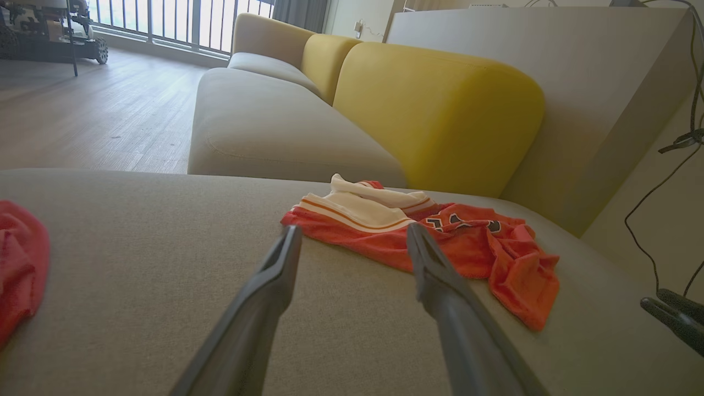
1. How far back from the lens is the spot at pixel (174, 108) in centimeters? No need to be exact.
166
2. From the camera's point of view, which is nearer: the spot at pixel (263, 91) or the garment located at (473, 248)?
garment located at (473, 248)
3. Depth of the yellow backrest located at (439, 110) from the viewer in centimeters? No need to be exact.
76
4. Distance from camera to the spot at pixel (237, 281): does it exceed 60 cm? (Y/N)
N
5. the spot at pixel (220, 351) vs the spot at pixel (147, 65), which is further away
spot at pixel (147, 65)
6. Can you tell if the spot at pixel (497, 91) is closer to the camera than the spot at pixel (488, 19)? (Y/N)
Y
